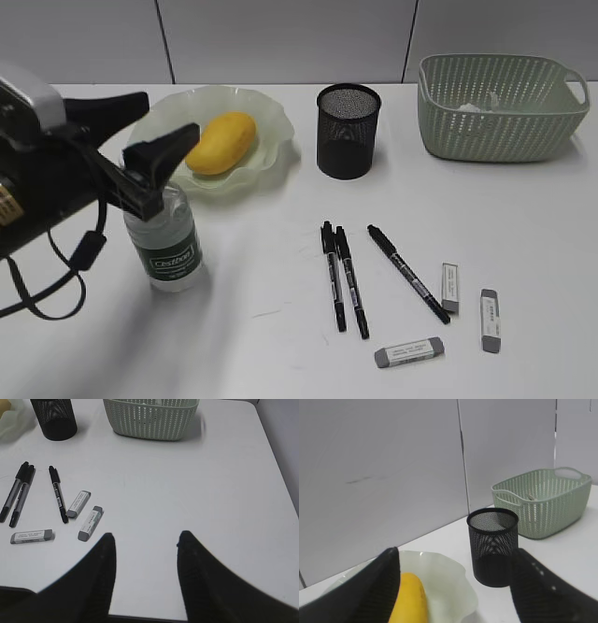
<question>The pen holder at (491, 546): still ahead of the fingertips after they advance 40 centimeters in the direction they face? (yes/no)</question>
<answer>no</answer>
<question>The mango at (408, 599): still ahead of the fingertips after they advance 20 centimeters in the direction they face? (yes/no)</question>
<answer>no</answer>
<question>The plate at (451, 578): still ahead of the fingertips after they advance 30 centimeters in the direction they face? (yes/no)</question>
<answer>no</answer>
<question>How much should the hand move in the plane perpendicular to the gripper's axis to point right at the mango at (408, 599) in cm? No need to be exact.</question>
<answer>You point straight at the mango at (408, 599) after moving 5 centimeters to the left and 15 centimeters down.</answer>
